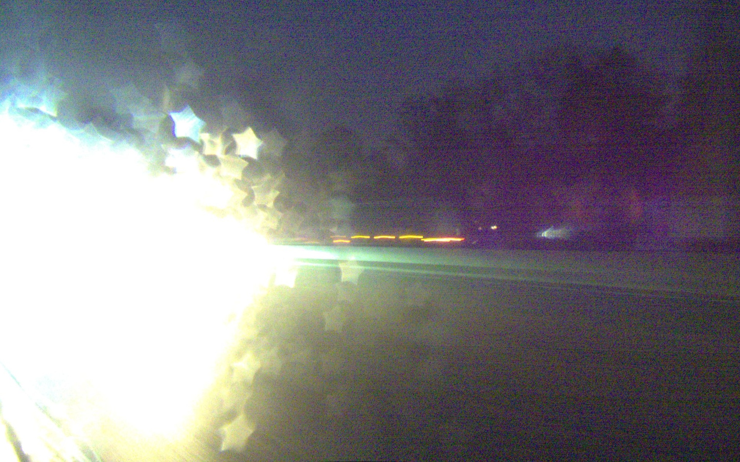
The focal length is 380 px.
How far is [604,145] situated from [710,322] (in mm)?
50808

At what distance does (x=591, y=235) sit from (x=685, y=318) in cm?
3132

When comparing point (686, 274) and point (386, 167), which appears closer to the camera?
point (686, 274)

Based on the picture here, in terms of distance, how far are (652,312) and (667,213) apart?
33053mm

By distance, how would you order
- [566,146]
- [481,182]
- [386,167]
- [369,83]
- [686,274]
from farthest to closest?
[386,167], [481,182], [566,146], [686,274], [369,83]

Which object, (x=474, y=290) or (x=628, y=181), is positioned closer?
(x=474, y=290)

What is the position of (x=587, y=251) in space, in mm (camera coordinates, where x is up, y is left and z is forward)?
(-595, -6221, 10719)

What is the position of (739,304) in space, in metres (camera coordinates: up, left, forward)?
(-1.54, -7.96, 8.16)

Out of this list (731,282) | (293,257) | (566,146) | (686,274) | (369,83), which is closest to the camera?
(369,83)

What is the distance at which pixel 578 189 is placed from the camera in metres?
37.4

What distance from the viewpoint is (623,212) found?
34417 mm

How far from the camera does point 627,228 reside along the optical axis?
106ft

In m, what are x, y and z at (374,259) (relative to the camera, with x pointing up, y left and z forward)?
(-1.21, -0.40, 15.97)

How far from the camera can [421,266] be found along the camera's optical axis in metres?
14.3

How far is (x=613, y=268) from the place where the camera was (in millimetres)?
10252

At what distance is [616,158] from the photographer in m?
39.4

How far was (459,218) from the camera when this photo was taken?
26945 millimetres

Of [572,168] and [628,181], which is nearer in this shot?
[628,181]

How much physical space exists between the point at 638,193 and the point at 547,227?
8027mm

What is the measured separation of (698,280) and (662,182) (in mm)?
33985

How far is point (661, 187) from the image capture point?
34.8 meters

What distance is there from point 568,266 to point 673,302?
323 centimetres

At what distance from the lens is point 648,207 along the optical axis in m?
33.7
